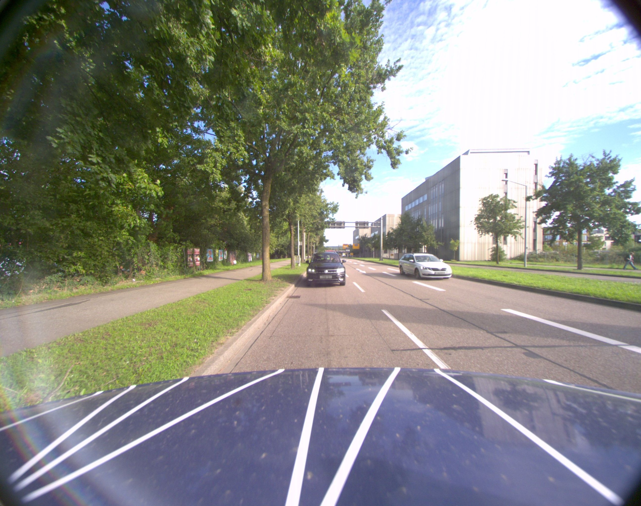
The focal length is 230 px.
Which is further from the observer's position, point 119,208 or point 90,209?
point 119,208

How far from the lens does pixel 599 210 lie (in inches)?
723

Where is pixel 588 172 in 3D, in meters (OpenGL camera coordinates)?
(22.92, 7.16, -19.33)

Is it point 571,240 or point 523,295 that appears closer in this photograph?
point 523,295

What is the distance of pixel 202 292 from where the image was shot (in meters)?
9.01

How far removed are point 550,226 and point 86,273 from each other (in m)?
36.6

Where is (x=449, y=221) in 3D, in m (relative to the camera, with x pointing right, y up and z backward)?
(30.78, 8.14, -54.04)

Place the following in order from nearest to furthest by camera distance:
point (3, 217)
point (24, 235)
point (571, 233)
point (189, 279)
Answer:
point (3, 217)
point (24, 235)
point (189, 279)
point (571, 233)

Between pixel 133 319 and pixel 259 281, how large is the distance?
7123 millimetres

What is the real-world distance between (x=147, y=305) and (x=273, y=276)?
8189 mm

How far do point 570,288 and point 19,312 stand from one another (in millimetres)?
16483

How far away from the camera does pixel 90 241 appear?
25.7ft

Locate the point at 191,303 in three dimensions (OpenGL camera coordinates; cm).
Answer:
(-407, -150, -701)

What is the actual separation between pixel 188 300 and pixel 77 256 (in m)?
3.40

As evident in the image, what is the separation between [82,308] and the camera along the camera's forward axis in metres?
6.07

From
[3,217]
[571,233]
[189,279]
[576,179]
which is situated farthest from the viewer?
[571,233]

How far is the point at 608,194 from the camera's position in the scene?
20030 mm

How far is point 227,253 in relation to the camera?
24793 millimetres

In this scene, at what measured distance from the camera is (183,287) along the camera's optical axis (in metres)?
9.99

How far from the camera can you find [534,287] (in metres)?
8.68

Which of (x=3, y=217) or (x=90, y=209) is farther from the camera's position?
(x=90, y=209)

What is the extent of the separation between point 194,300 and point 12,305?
13.1 ft

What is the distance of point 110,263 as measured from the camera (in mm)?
8093
